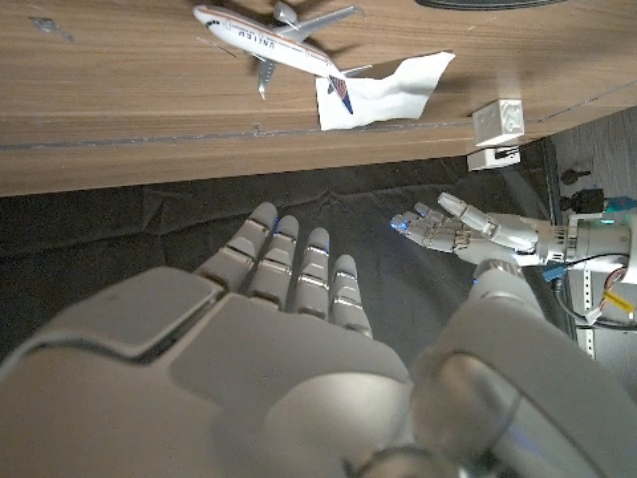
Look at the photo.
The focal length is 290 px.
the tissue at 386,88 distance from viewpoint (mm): 357
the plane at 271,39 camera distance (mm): 222
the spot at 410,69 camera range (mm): 325
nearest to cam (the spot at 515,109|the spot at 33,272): spot at 515,109
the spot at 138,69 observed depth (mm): 264
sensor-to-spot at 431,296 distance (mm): 825
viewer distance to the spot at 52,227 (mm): 588
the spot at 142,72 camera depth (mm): 269
